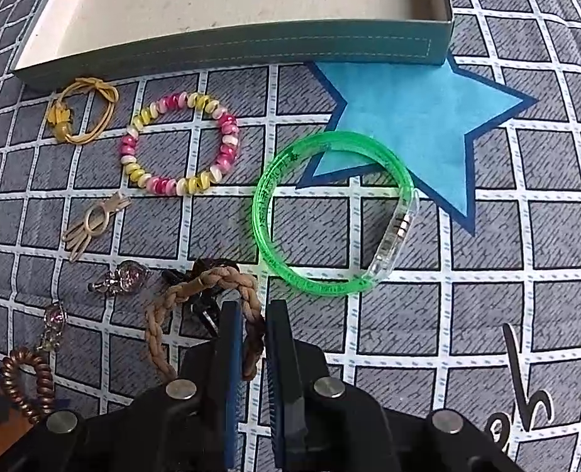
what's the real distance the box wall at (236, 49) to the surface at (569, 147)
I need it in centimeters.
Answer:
approximately 19 cm
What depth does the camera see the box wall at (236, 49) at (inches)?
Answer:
approximately 8 in
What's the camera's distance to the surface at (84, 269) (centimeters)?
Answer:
approximately 20 cm
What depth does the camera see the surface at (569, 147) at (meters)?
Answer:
approximately 0.17 m
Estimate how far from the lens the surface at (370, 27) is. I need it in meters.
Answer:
approximately 0.16 m
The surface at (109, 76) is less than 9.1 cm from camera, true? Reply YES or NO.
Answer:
NO
